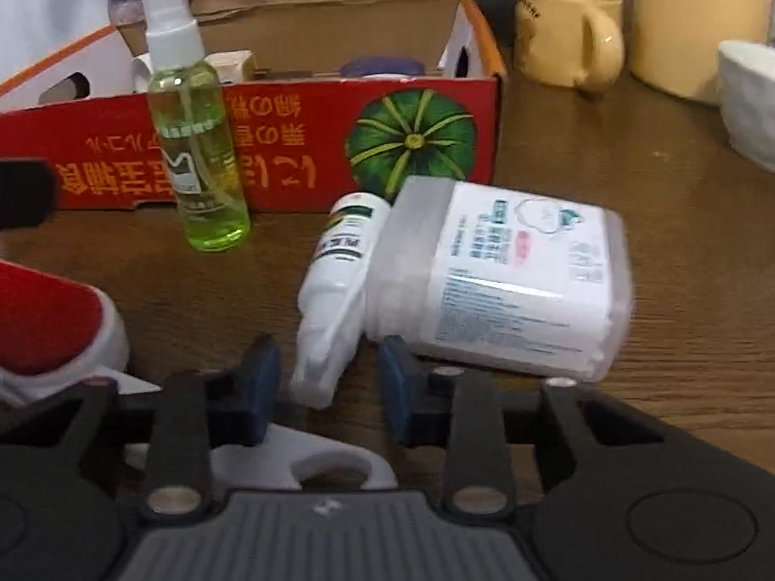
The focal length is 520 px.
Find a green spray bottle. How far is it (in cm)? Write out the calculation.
Pixel: (194, 118)
Endpoints: (151, 120), (223, 102)
Apparent size = √((223 - 151)² + (120 - 102)²) = 74 px
True size ≈ 3.1 cm
Depth = focal length × true size / apparent size = 520 × 3.1 / 74 = 21.8 cm
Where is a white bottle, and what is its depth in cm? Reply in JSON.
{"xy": [338, 279], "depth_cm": 16.8}
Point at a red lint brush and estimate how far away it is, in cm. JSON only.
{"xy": [12, 321], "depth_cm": 16.8}
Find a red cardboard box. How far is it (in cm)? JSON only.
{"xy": [299, 139], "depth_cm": 23.7}
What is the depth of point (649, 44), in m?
0.376
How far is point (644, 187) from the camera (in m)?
0.258
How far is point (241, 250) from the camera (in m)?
0.243
